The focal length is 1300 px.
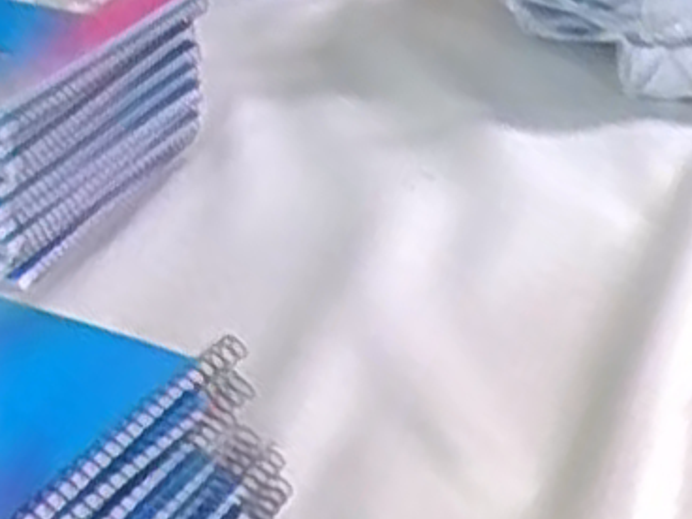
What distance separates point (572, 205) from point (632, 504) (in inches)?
10.78

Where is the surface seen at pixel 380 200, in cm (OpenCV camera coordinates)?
(2.2, -3.8, 83.3)

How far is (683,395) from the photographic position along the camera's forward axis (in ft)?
2.073

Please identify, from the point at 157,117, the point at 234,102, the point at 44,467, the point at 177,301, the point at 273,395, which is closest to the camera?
the point at 44,467

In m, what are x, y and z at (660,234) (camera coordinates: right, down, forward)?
(0.189, -0.015, 0.773)

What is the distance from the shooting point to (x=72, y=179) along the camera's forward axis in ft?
2.585

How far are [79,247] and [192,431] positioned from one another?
293mm

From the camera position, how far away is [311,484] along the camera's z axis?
24.11 inches

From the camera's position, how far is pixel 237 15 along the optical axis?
1.105 m

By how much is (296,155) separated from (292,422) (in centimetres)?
29.1

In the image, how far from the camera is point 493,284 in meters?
0.746

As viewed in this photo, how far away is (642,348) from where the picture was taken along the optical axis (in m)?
0.673

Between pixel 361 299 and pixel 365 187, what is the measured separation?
12.6 centimetres

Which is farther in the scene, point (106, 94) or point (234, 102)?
point (234, 102)

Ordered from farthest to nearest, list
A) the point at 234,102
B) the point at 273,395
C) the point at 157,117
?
the point at 234,102
the point at 157,117
the point at 273,395

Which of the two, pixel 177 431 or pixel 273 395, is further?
pixel 273 395

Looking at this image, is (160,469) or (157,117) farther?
(157,117)

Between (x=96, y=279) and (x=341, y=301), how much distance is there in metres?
0.154

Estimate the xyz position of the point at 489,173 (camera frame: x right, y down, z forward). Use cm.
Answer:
(9.6, -5.7, 85.9)

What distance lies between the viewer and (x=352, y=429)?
2.099 feet

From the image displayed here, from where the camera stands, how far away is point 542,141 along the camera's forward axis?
891 mm

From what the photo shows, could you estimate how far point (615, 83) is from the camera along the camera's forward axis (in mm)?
949

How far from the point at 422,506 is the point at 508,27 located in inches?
21.72
